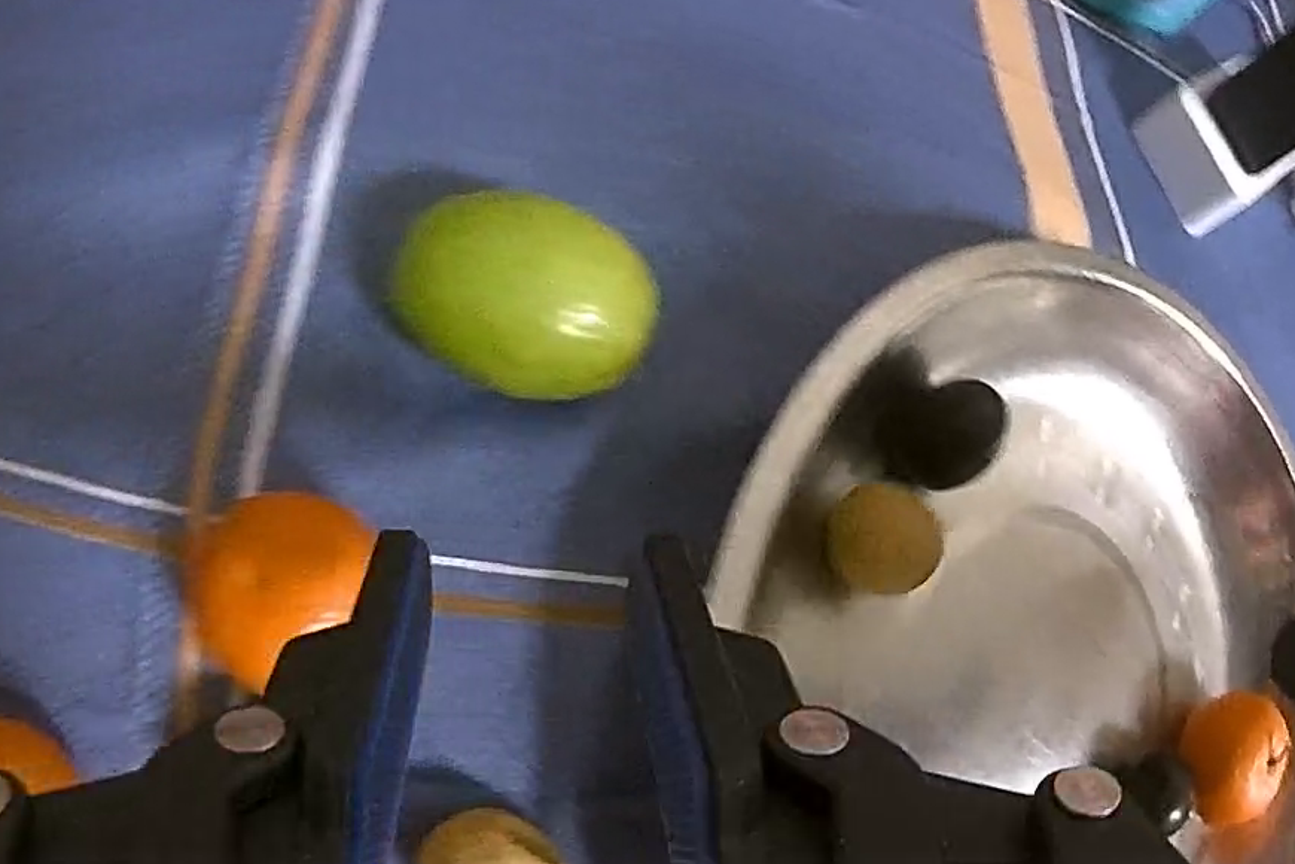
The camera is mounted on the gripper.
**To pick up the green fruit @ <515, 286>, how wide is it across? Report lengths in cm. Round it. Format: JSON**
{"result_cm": 5}

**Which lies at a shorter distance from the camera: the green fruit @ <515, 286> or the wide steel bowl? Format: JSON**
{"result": "green fruit"}

